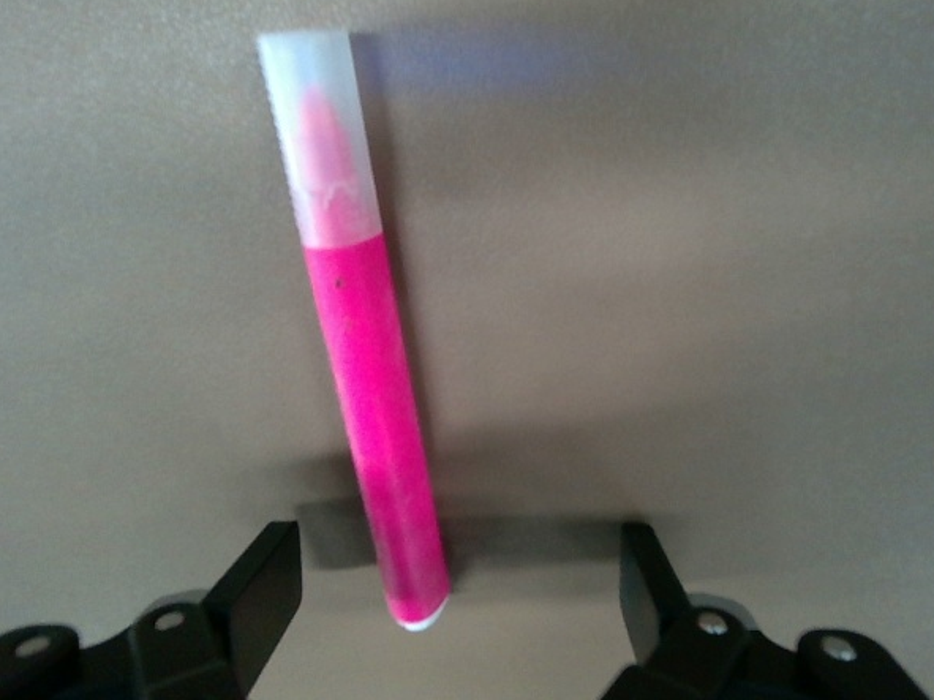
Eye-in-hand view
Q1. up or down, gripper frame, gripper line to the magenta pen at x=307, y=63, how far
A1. Up 11.1 centimetres.

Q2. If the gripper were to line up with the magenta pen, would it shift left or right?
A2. Left.

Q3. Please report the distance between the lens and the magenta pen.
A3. 10.5 centimetres.

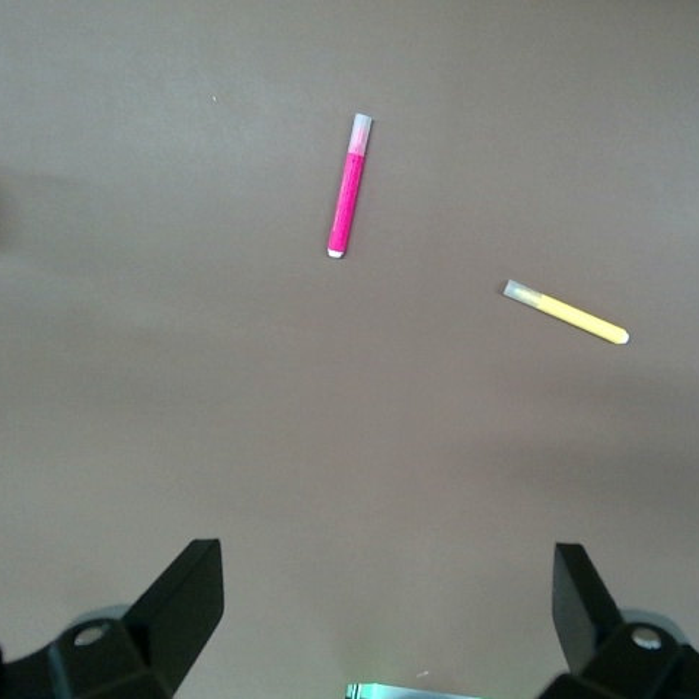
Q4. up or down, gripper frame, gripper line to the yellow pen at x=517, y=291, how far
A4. Up 7.2 centimetres.

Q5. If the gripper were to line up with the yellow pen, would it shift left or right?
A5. Right.

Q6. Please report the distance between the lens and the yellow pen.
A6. 55.8 centimetres.

